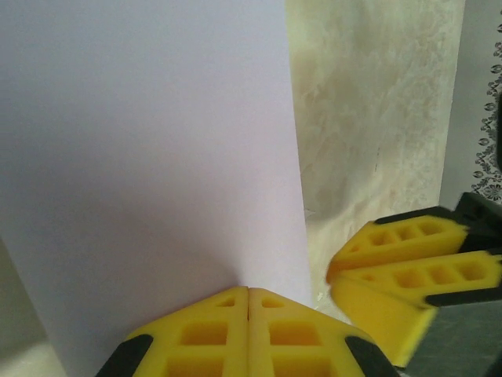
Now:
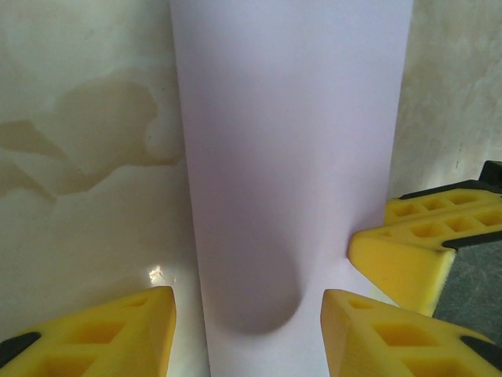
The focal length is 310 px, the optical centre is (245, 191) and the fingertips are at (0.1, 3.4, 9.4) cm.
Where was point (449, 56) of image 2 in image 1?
[363, 67]
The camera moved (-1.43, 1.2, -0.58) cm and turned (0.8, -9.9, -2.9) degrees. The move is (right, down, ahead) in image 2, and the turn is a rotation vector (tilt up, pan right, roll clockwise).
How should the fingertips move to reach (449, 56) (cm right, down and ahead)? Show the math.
In image 1: (363, 67)
Lens distortion: small, but the parallax is too slight for a reliable depth
Estimated depth ≈ 20.3 cm
Right of the camera ≈ 13.6 cm
Down from the camera ≈ -9.0 cm
Offset = (right, down, depth) − fingertips = (13.6, -9.0, 20.3) − (0.1, 3.4, 9.4) = (13.5, -12.4, 10.9) cm
Would the fingertips close on that exact spot? no
